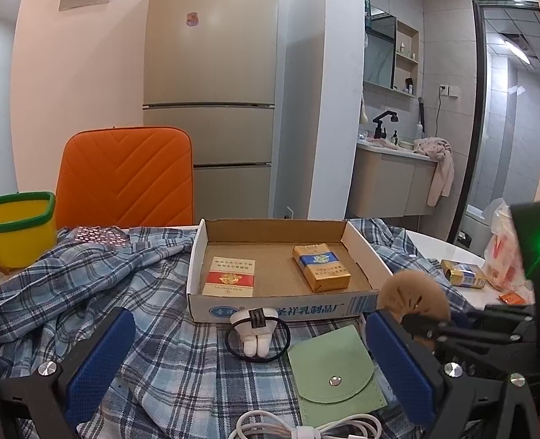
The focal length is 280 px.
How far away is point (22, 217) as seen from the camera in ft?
1.02

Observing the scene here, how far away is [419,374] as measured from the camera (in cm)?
6.6

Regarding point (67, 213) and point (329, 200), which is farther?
point (329, 200)

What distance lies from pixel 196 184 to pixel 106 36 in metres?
1.04

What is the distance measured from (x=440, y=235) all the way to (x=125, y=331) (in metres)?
2.24

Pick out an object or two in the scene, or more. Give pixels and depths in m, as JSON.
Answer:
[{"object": "white plush", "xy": [256, 330], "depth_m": 0.246}, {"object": "box", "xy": [362, 245], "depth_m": 0.393}, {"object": "green snap pouch", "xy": [332, 375], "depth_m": 0.206}, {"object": "orange chair", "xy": [124, 178], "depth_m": 0.528}]

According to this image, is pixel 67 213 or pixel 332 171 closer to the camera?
pixel 67 213

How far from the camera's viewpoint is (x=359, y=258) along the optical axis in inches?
15.56

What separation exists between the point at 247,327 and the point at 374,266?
19.9 cm

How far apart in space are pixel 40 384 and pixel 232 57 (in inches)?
43.36

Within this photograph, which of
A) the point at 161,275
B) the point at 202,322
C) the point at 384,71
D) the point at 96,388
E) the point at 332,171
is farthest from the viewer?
the point at 384,71

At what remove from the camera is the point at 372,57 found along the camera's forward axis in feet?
5.22

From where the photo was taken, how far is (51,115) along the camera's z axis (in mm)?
1101

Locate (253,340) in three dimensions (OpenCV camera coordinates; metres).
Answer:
(-0.014, 0.114, 0.242)

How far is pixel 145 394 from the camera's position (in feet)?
0.55

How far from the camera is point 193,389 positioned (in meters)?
0.19

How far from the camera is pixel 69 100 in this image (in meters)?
1.11

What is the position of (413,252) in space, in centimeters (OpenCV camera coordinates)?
(26.3, 5.8, 45.1)
